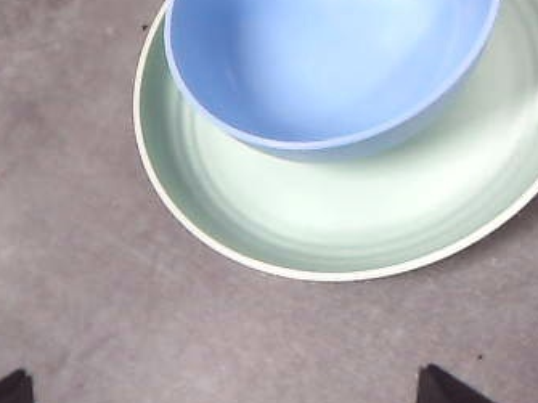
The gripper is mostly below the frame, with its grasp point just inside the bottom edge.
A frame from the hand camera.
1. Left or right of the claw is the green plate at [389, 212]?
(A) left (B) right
B
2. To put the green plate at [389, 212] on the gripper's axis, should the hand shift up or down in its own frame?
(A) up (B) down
B
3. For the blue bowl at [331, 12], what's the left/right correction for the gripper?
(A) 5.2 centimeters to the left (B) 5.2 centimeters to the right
B
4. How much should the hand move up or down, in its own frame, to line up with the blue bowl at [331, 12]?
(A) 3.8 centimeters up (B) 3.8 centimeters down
A
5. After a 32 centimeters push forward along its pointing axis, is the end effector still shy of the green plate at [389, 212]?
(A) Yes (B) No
B
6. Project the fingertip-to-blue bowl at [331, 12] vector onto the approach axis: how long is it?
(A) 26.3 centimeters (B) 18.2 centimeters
A
